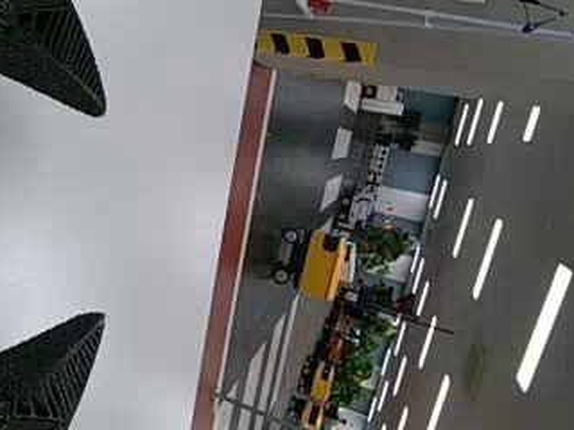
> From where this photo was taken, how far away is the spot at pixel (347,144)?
The depth is 8.11 m.
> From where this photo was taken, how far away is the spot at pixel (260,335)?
The depth is 4.84 m.
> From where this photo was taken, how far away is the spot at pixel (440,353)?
The depth is 7.55 m.
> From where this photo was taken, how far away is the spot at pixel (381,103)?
The depth is 8.65 m.
